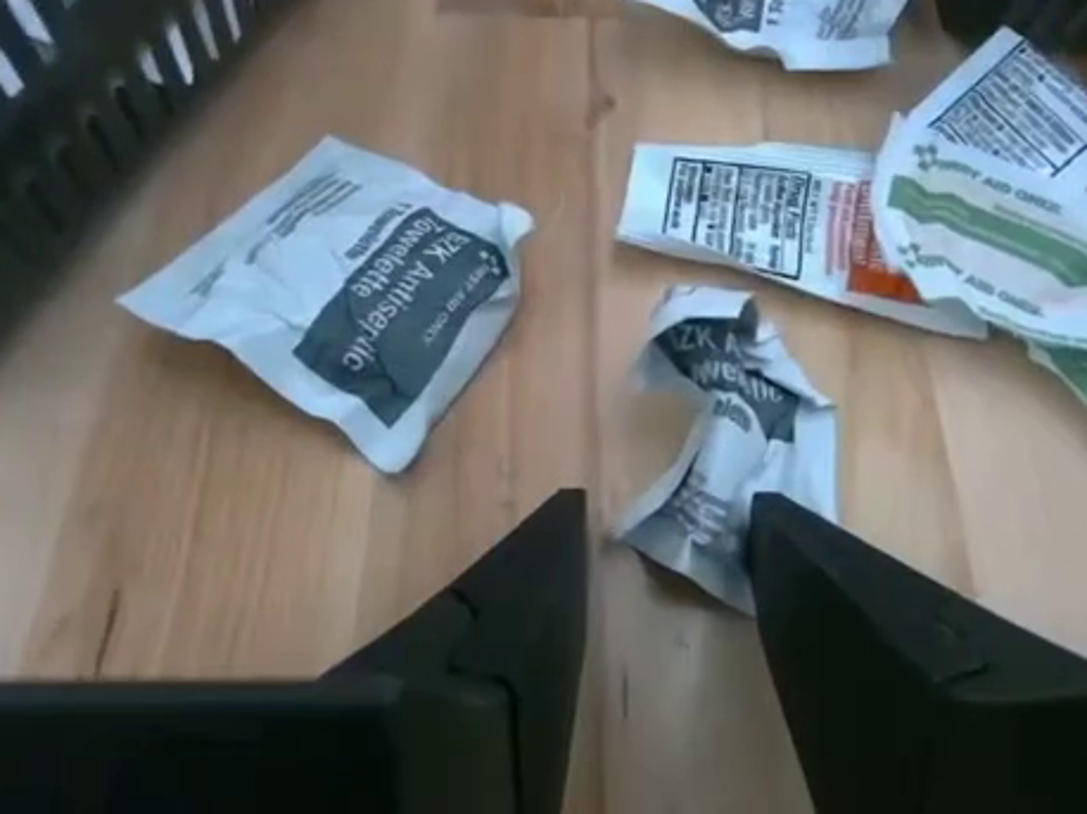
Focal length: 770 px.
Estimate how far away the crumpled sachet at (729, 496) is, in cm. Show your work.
Physical size ≈ 4.5 cm
Opposite edges: (715, 599), (757, 308)
Size in pixels = sqrt((757 - 715)^2 + (599 - 308)^2) = 294 px
Distance from the camera = focal length * physical size / size in pixels = 770 * 4.5 / 294 = 11.8 cm
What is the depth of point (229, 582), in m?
0.107
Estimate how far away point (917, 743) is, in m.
0.061
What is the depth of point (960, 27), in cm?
15.1
